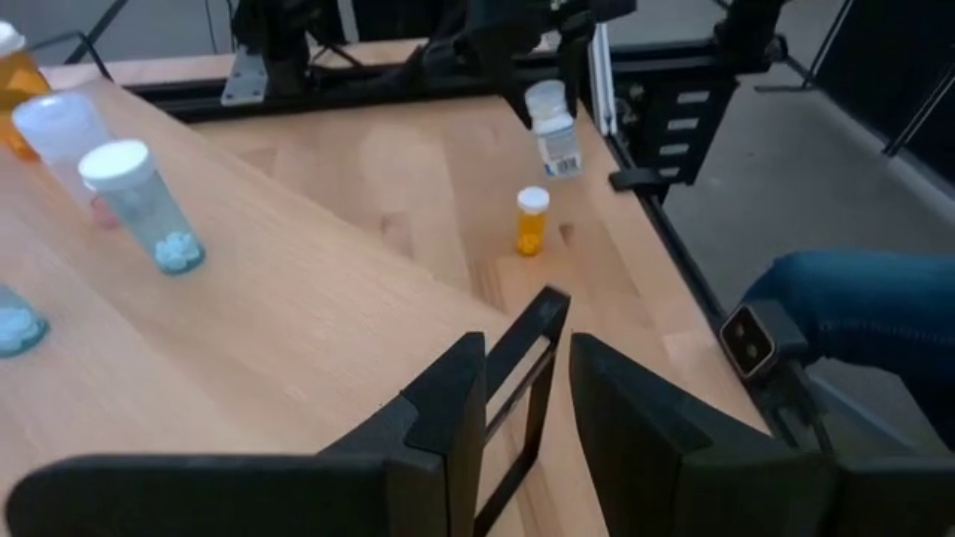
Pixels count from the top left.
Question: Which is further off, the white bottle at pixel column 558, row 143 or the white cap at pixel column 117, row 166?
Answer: white bottle

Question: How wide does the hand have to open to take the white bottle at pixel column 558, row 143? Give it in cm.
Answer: 3.6

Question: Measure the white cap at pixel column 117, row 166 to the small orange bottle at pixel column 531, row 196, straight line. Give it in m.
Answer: 0.288

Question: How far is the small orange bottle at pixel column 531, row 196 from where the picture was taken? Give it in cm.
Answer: 41.0

